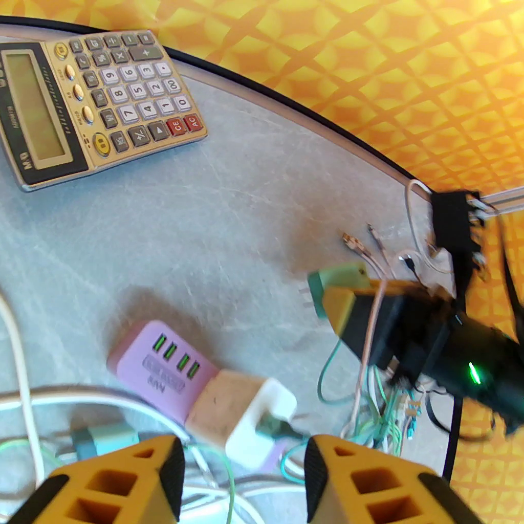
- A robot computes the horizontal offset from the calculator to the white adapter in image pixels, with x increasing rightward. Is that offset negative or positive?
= positive
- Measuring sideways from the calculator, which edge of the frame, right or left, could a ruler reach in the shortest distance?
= left
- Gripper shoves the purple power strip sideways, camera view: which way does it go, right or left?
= left
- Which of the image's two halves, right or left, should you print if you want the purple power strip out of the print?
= right
